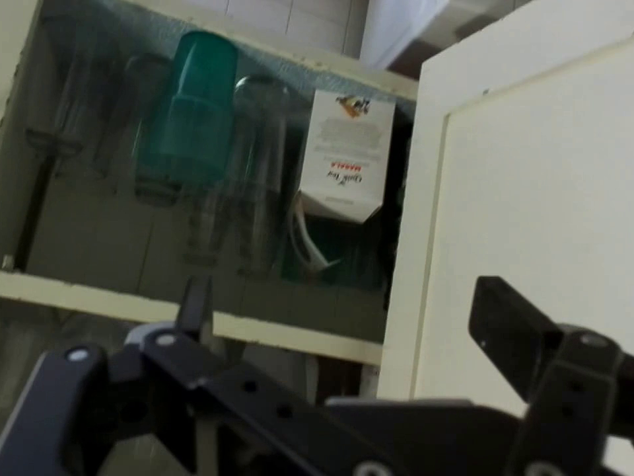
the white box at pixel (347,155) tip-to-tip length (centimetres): 14.3
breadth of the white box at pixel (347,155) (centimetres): 9.6
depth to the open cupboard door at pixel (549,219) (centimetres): 34.8
